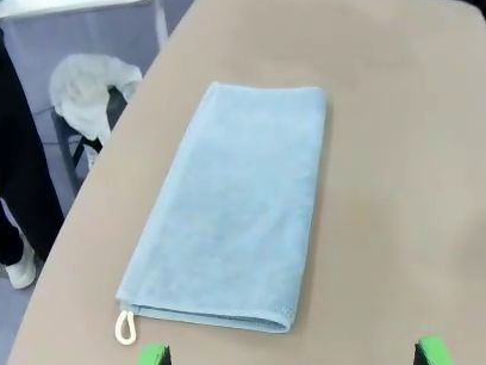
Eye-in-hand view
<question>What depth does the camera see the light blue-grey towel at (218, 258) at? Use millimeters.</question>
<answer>429 millimeters</answer>
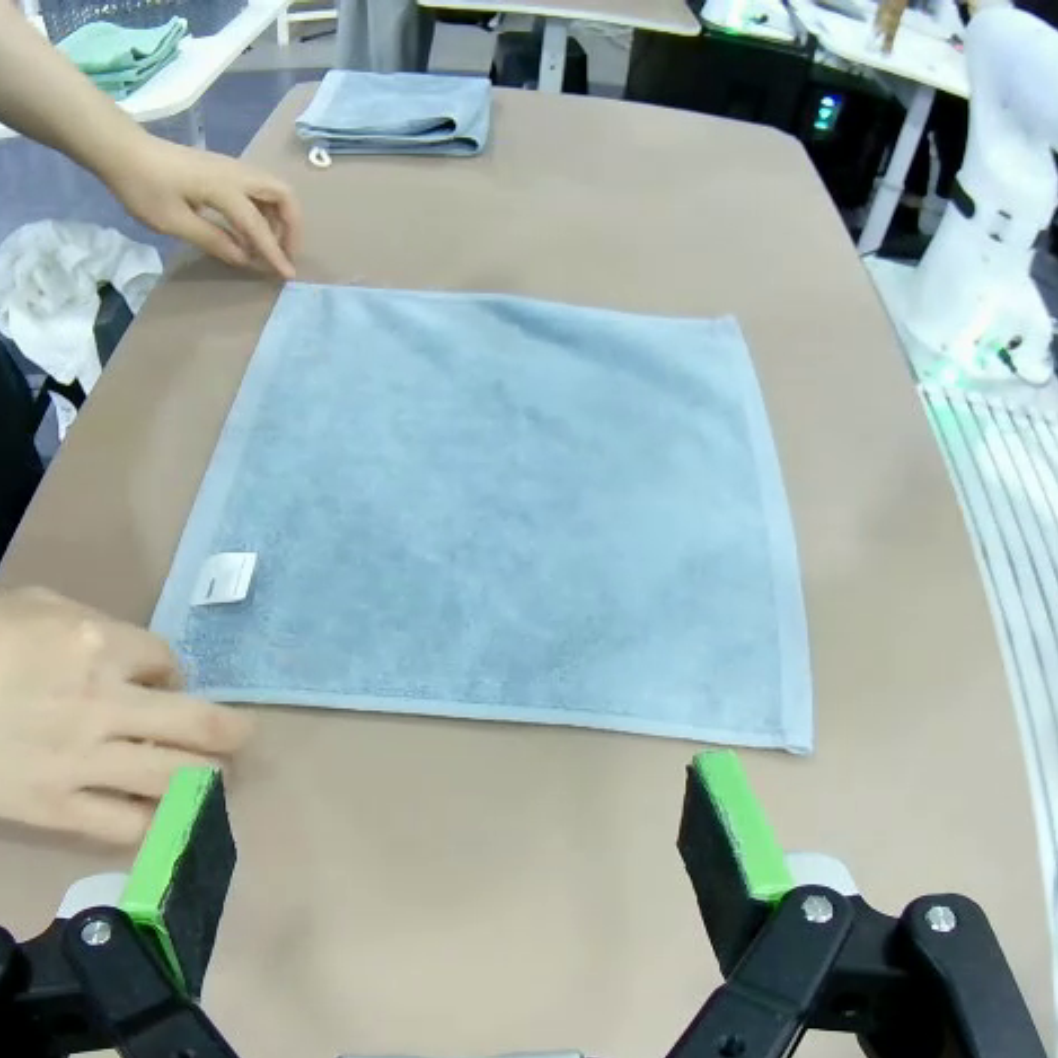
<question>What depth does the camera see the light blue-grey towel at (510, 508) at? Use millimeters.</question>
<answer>466 millimeters</answer>
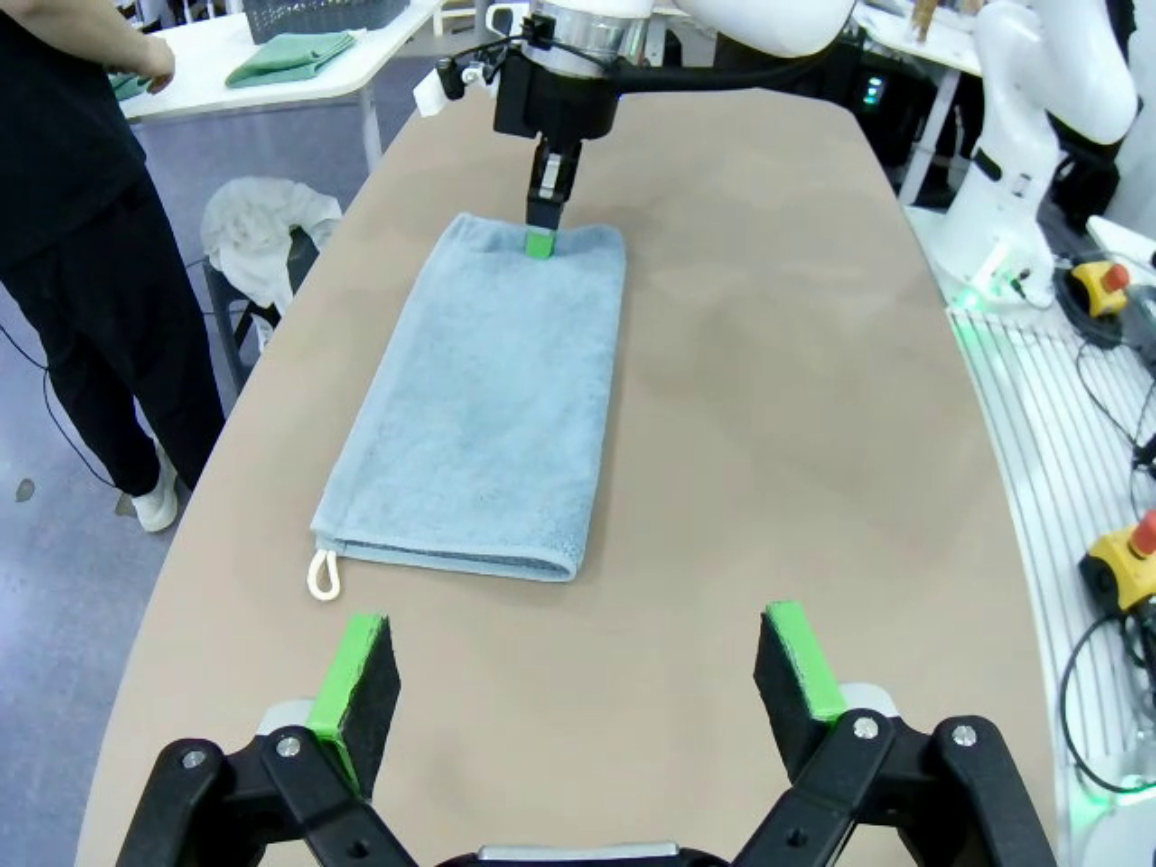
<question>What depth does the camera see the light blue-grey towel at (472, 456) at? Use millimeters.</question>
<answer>438 millimeters</answer>
